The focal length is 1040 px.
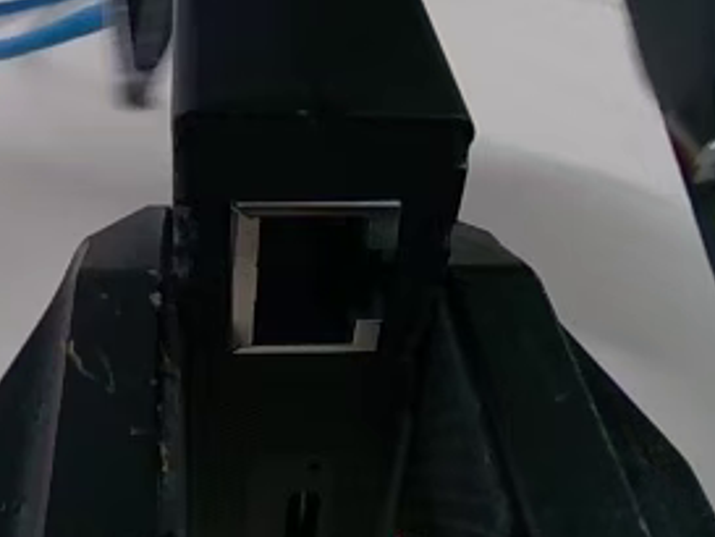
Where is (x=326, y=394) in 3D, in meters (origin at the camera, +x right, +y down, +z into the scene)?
(-0.003, 0.010, 0.083)

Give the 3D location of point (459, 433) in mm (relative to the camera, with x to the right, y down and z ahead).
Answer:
(7, 11, 75)

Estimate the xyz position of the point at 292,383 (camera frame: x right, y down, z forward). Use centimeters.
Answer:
(-0.5, 0.9, 8.2)

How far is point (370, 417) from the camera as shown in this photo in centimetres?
8.5

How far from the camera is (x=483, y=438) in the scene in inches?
2.77

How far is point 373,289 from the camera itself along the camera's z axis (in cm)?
7.9

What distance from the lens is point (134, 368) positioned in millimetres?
69

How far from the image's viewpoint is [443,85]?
77 millimetres

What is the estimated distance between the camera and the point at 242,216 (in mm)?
74

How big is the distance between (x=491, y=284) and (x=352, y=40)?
0.071 ft

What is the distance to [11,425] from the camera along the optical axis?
0.220 ft

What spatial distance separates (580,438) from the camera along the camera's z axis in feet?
0.232

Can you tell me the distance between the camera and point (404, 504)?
0.090 metres
